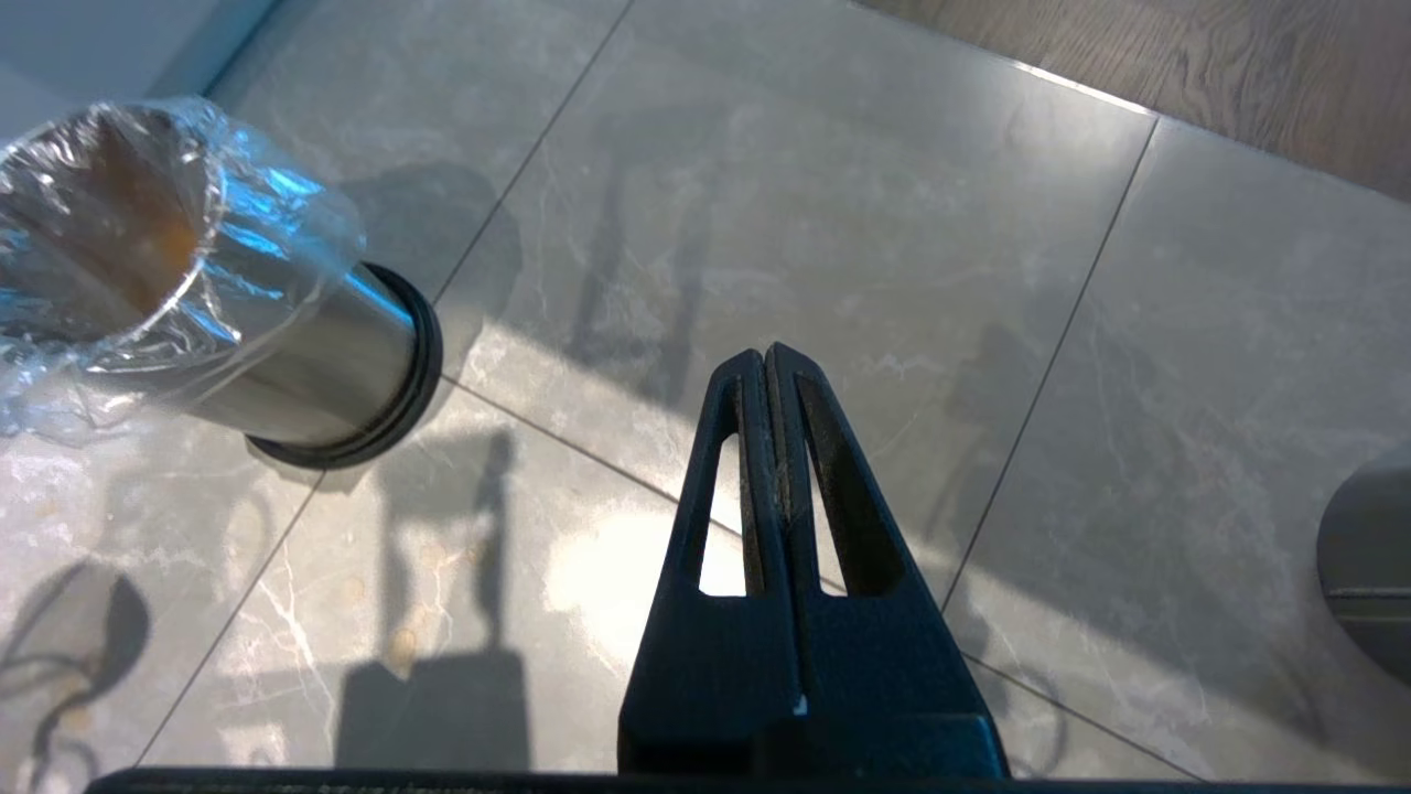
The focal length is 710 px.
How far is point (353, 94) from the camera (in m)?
0.82
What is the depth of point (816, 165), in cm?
74.7
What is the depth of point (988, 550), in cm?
63.1
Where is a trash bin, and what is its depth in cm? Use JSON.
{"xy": [198, 304], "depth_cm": 44.8}
